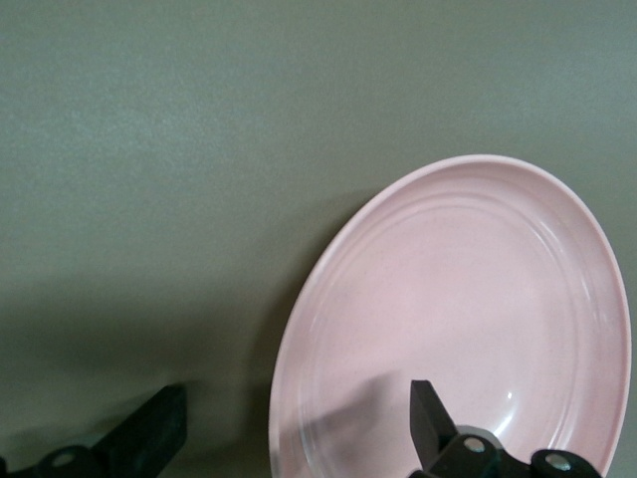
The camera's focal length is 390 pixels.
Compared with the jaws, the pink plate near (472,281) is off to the right.
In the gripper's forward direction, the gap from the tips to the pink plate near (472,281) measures 2.7 centimetres.
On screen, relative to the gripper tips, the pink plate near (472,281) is higher.
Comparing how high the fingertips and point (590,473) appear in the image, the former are higher.
